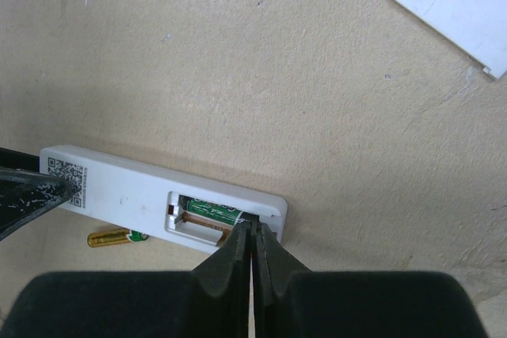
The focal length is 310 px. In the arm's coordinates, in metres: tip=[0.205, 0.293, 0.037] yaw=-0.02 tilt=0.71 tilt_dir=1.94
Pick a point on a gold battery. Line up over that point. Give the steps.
Gold battery: pixel (122, 236)
Where the gripper would land: (266, 213)
Gap right in the image ≈ -0.092 m
Gap up in the image ≈ -0.021 m
Image right, in the arm's axes = (cos(yaw), sin(yaw)) = (cos(-0.02), sin(-0.02)) = (1.000, -0.020)
Image up, in the arm's axes = (-sin(yaw), cos(yaw)) = (0.020, 1.000)
Move = gap right × image right + gap up × image up = -0.092 × (1.000, -0.020) + (-0.021) × (0.020, 1.000) = (-0.092, -0.019) m
New position = tip + move = (0.205, 0.293) + (-0.092, -0.019) = (0.113, 0.274) m
Distance to move = √((-0.092)² + (-0.019)²) = 0.094 m
Lined up before the move (within 0.02 m)? 0.094 ≥ 0.02, so no
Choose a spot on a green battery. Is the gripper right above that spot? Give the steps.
Green battery: pixel (224, 214)
Where the gripper would land: (266, 213)
Gap right in the image ≈ -0.016 m
Gap up in the image ≈ 0.004 m
Image right, in the arm's axes = (cos(yaw), sin(yaw)) = (cos(-0.02), sin(-0.02)) = (1.000, -0.020)
Image up, in the arm's axes = (-sin(yaw), cos(yaw)) = (0.020, 1.000)
Move = gap right × image right + gap up × image up = -0.016 × (1.000, -0.020) + 0.004 × (0.020, 1.000) = (-0.016, 0.004) m
New position = tip + move = (0.205, 0.293) + (-0.016, 0.004) = (0.189, 0.297) m
Distance to move = √((-0.016)² + 0.004²) = 0.016 m
Lined up (within 0.02 m)? 0.016 < 0.02, so yes
